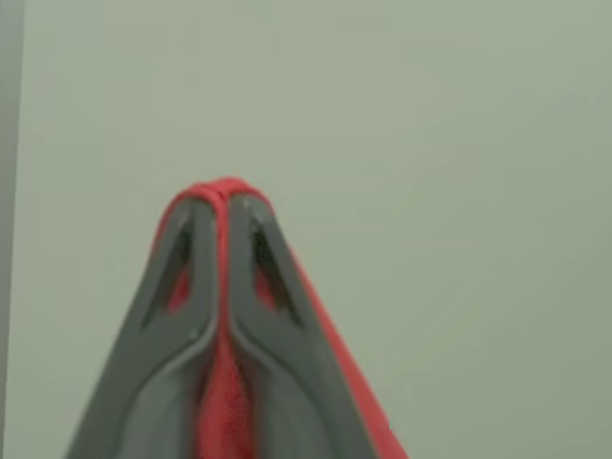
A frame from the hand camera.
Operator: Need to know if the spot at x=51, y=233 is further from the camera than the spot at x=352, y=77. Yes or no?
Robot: no
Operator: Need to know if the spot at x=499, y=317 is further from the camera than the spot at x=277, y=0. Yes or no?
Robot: yes
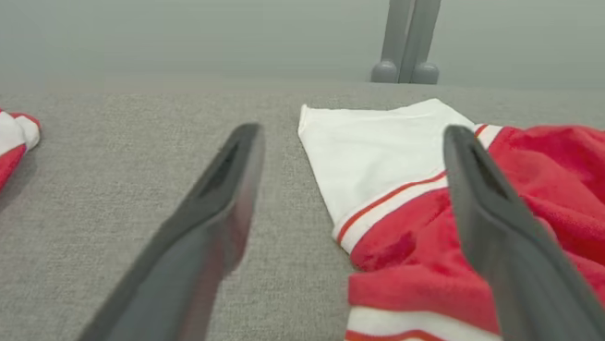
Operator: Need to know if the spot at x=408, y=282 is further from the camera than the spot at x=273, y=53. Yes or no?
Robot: no
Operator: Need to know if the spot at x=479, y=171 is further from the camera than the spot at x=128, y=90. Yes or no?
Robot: no
